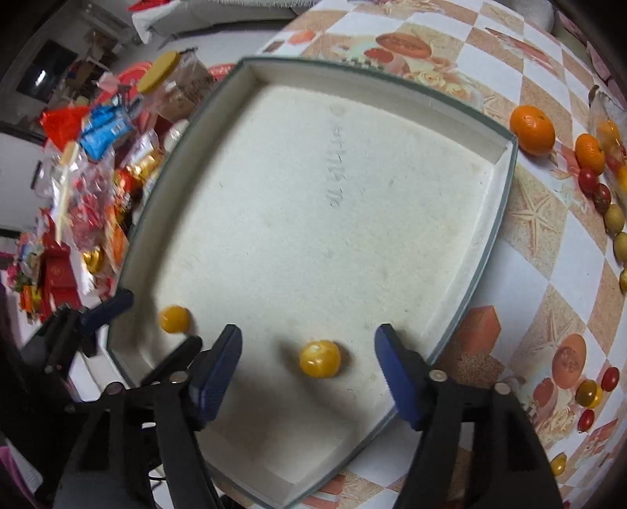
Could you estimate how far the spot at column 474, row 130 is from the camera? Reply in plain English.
Estimated at 10.3cm.

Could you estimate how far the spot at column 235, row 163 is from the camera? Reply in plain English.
Estimated at 16.4cm.

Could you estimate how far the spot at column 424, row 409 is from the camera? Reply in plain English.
Estimated at 6.3cm.

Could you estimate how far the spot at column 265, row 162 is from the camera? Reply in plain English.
Estimated at 15.6cm.

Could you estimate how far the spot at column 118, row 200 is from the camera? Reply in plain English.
Estimated at 34.2cm.

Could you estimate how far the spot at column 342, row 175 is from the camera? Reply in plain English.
Estimated at 14.0cm.

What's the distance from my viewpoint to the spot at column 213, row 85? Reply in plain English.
37.6cm from the camera.

